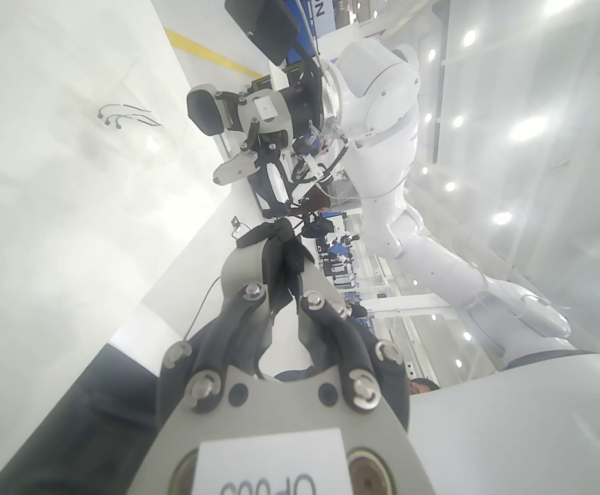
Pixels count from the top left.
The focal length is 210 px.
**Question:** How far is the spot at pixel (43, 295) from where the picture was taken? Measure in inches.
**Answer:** 7.1 inches from the camera.

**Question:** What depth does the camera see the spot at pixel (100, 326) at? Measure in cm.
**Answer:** 21.4 centimeters from the camera.

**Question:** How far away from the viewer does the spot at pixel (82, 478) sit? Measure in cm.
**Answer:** 42.8 centimeters or so.

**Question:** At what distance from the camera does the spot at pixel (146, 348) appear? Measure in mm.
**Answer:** Depth: 573 millimeters.

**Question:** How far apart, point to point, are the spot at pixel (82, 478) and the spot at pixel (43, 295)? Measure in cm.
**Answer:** ~54.3 centimeters

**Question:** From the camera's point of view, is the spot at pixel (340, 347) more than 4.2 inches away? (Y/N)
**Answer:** N

